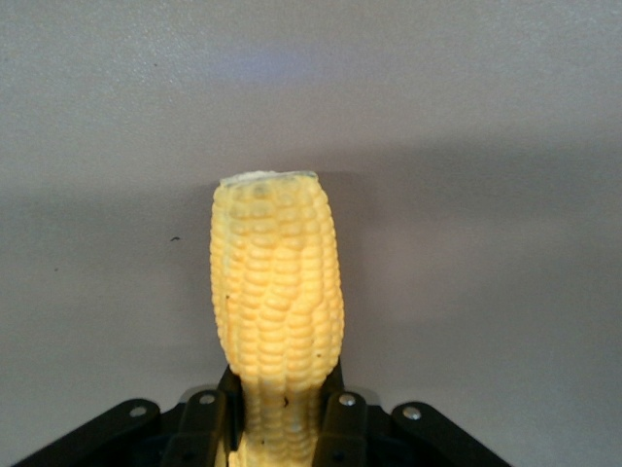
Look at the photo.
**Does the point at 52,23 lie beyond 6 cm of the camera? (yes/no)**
Yes.

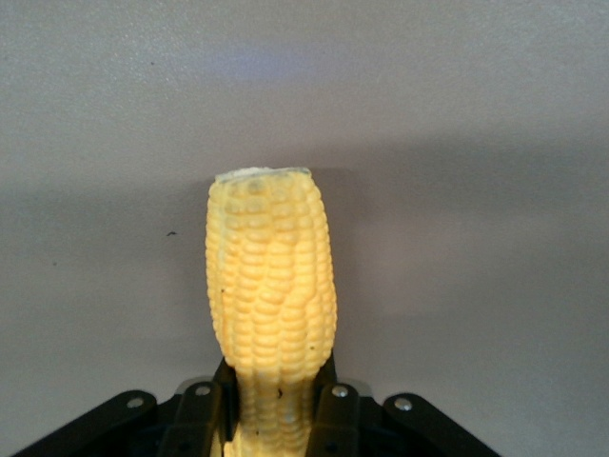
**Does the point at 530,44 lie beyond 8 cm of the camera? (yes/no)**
Yes.

